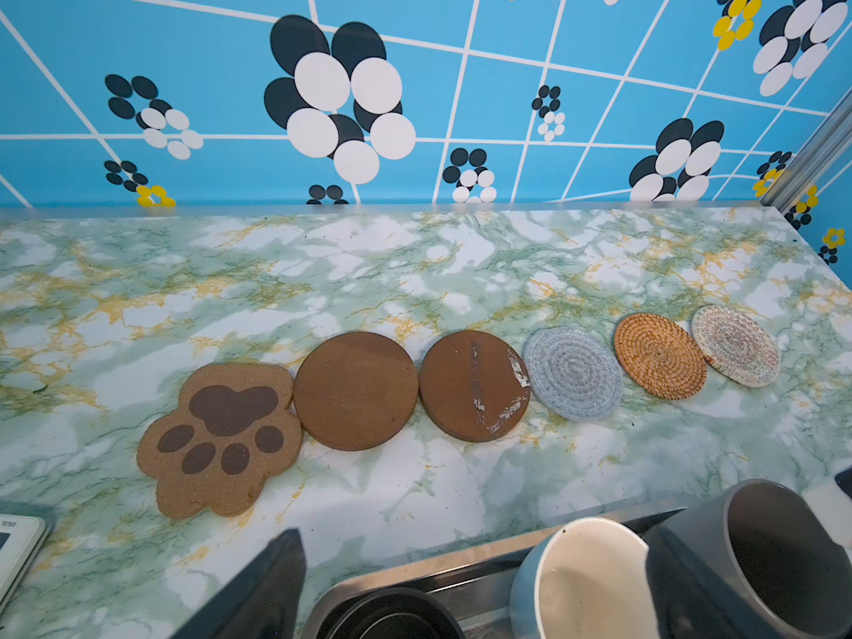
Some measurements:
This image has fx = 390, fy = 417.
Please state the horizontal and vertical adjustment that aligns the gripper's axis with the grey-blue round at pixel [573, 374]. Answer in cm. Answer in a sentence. The in-plane displacement from the gripper axis to the grey-blue round at pixel [573, 374] amounts to 10.8 cm to the right and 13.9 cm down.
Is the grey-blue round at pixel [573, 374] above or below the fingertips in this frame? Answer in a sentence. In the frame, the grey-blue round at pixel [573, 374] is above the fingertips.
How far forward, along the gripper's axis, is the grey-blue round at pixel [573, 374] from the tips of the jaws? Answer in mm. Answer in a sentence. Ignoring sideways offset, the grey-blue round at pixel [573, 374] is ahead of the fingertips along the gripper's pointing direction by 280 mm.
